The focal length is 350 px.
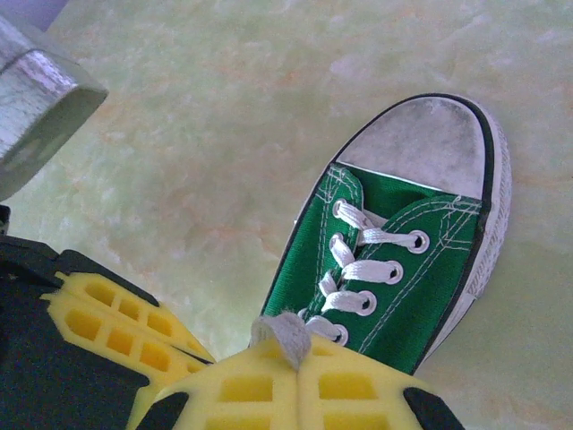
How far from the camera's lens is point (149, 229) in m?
0.263

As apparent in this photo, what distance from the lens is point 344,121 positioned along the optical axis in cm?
22.5

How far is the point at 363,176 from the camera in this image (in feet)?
0.537

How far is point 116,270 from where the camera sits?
0.862 feet

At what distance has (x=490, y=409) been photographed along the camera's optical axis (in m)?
0.144

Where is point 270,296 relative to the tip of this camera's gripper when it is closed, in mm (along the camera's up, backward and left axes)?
(-4, -81, 11)

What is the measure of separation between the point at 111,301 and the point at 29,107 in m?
0.074

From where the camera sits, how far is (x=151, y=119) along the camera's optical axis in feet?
1.021

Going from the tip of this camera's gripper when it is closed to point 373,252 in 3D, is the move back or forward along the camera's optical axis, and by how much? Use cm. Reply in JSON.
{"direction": "forward", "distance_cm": 5.0}

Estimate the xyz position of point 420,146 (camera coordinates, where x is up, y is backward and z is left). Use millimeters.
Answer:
(31, -155, -59)

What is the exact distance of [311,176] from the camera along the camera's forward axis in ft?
0.722

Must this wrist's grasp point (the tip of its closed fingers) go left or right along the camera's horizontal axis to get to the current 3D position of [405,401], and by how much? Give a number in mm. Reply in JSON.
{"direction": "right", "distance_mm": 18}

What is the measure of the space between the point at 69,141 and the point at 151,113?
0.368ft

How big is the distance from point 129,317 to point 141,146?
221 millimetres

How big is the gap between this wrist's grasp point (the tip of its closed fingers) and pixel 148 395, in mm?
42

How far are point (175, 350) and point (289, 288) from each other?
0.214 feet

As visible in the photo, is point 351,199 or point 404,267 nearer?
point 404,267

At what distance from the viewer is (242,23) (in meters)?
0.306

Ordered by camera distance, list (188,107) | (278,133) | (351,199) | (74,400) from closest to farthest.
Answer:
(74,400) < (351,199) < (278,133) < (188,107)

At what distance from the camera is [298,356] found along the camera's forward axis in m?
0.075

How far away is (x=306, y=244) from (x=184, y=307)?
0.103 m

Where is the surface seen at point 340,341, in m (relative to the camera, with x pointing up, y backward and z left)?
(-0.049, -0.135, -0.020)

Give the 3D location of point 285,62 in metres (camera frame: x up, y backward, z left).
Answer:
(0.117, -0.266, 0.003)

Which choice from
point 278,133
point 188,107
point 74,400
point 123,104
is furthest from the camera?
point 123,104

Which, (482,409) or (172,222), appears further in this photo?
(172,222)

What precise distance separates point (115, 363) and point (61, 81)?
73 mm
